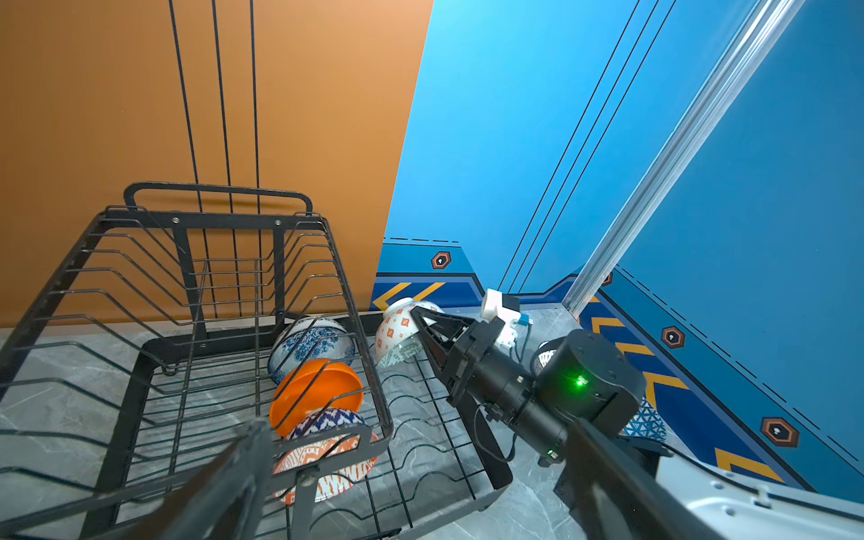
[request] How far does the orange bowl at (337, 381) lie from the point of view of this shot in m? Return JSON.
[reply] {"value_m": 0.385}
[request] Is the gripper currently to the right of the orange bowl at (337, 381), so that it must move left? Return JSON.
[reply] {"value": true}
